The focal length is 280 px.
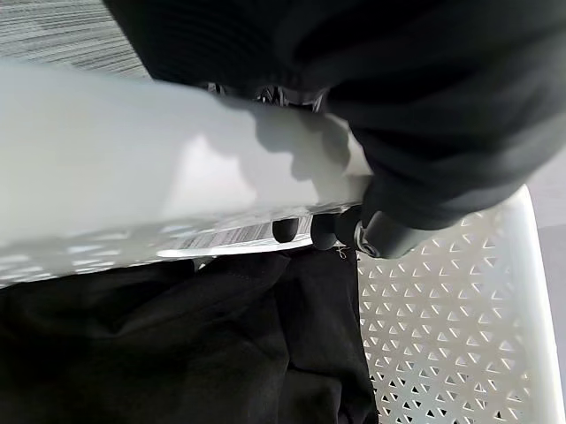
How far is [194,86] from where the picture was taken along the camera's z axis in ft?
0.236

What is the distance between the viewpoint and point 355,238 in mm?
123

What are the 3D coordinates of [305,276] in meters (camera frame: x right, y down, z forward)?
(0.016, 0.039, 0.232)

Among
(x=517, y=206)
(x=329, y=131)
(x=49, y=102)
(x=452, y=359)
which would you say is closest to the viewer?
(x=49, y=102)

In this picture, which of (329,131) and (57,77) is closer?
(57,77)

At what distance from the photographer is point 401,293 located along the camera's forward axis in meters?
0.249

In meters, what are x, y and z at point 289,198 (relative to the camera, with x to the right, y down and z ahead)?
(0.001, -0.010, 0.086)

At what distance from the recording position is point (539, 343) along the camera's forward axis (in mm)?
179

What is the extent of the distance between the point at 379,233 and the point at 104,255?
94 millimetres

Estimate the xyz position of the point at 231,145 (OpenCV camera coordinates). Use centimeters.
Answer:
(-1.3, -2.0, 6.6)

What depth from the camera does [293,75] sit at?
0.200ft

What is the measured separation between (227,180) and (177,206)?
1.3 centimetres

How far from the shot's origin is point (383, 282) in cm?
26.1

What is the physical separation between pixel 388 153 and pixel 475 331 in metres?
0.209

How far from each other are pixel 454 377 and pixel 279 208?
0.730ft

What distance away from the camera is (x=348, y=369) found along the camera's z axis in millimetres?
228

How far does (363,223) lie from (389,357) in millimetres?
204

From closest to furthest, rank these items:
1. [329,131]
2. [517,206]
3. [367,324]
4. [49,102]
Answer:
[49,102] → [329,131] → [517,206] → [367,324]

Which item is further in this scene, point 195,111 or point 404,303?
point 404,303

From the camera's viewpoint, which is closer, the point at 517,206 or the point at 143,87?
the point at 143,87

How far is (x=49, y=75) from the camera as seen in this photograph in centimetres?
4.4

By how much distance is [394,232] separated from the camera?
3.64 inches

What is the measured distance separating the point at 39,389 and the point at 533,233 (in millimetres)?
283
